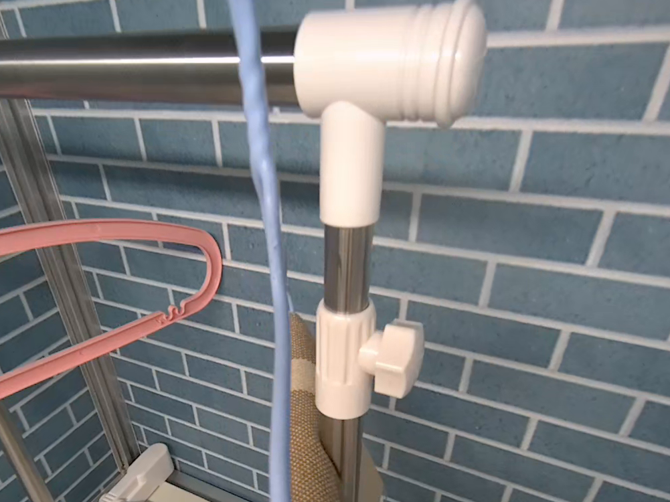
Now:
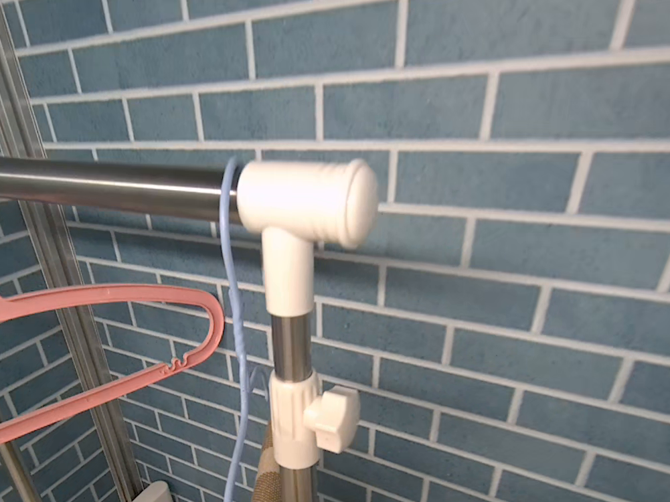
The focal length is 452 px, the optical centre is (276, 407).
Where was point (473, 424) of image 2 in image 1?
[509, 372]
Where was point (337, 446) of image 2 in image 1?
[400, 390]
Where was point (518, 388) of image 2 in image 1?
[564, 330]
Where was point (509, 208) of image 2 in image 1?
[573, 116]
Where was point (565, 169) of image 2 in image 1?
[649, 64]
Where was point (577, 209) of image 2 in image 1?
[657, 114]
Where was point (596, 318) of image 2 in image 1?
[664, 247]
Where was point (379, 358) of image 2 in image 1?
[407, 301]
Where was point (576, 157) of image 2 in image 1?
[664, 48]
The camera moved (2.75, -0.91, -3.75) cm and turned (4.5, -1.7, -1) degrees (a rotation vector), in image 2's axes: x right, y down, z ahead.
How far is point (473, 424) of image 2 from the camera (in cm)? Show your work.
In image 1: (509, 372)
Lens distortion: small
Without the rotation = (509, 372) rotated by (-4.5, 1.7, 1) degrees = (526, 412)
Parallax in x = 526 - 473 = 53 px
Pixels from centre = 526 - 276 = 250 px
Depth = (focal length * move right - pixels from centre * move ahead) / parallax = (452 * 2.75 - 250 * (-3.75)) / 53 = (1243 - (-937.5)) / 53 = 2180.5 / 53 = 41.1 cm
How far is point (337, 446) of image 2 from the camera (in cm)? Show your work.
In image 1: (400, 390)
Lens distortion: small
Without the rotation = (400, 390) rotated by (-4.5, 1.7, 1) degrees = (415, 428)
Parallax in x = 415 - 337 = 78 px
Pixels from centre = 415 - 276 = 139 px
Depth = (focal length * move right - pixels from centre * move ahead) / parallax = (452 * 2.75 - 139 * (-3.75)) / 78 = (1243 - (-521.25)) / 78 = 1764.25 / 78 = 22.6 cm
